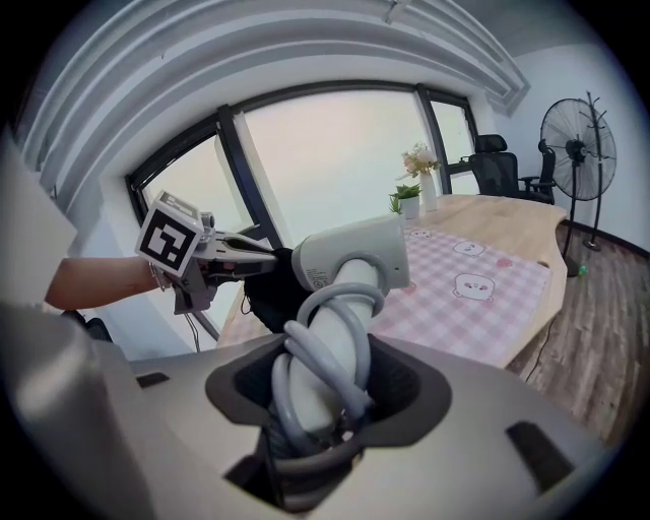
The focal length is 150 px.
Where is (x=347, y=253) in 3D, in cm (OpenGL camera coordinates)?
(1.5, 0.6, -12.8)

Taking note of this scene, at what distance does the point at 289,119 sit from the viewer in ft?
2.74

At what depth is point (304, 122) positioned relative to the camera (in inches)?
34.10

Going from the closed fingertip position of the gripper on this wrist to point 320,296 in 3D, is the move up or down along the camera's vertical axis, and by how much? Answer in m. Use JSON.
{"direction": "up", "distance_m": 0.029}

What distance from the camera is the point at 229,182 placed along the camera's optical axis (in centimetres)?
87.0

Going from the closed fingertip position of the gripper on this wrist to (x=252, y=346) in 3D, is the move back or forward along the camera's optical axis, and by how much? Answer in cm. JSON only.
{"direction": "back", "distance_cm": 2.9}

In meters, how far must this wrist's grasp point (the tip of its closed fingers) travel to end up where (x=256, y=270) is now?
0.15

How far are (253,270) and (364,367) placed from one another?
0.19 meters

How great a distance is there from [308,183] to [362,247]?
1062mm

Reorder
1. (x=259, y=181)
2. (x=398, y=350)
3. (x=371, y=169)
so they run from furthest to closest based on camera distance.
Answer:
(x=371, y=169) → (x=259, y=181) → (x=398, y=350)

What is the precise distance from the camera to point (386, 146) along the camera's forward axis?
1066mm

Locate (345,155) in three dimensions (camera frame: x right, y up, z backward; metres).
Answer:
(0.120, 0.782, -1.018)

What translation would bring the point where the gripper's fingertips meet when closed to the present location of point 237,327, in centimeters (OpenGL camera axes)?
(-23.7, -12.5, -24.2)

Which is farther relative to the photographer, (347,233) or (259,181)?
(259,181)

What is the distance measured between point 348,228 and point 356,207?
44.15 inches

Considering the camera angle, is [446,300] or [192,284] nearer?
[192,284]

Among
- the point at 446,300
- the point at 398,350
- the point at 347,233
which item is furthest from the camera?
the point at 446,300

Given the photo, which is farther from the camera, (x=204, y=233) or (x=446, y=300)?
(x=446, y=300)

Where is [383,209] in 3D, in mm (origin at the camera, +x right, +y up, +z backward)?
(456, 428, -1231)

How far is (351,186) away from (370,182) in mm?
165

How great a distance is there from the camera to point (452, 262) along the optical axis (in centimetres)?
30.6

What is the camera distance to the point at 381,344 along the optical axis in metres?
0.09

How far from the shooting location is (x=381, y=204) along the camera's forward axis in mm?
1212

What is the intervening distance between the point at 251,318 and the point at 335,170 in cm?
108.7

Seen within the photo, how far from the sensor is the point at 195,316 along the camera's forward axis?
1002 mm

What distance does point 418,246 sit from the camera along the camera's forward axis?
42.2cm

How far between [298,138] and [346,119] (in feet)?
1.37
